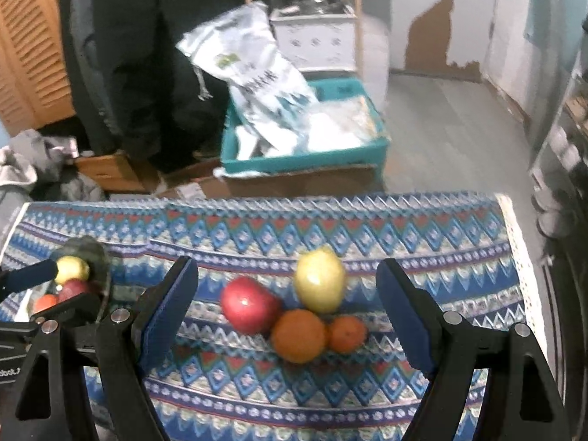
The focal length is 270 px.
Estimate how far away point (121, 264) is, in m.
0.397
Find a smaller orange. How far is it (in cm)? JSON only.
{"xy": [346, 333], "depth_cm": 26.8}
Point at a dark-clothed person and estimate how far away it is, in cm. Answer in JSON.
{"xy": [144, 17], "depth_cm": 44.5}
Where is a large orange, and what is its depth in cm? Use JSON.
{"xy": [299, 335], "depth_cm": 26.4}
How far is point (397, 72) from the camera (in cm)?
145.3
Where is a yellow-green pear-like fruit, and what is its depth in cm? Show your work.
Pixel: (320, 279)
Endpoints: (295, 290), (346, 274)
Size in pixels = sqrt((346 - 295)^2 + (290 - 274)^2) = 53 px
Real size: about 6.3 cm
Distance from the camera = focal length * real size / size in pixels = 270 * 6.3 / 53 = 32.1 cm
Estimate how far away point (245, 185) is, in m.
0.587
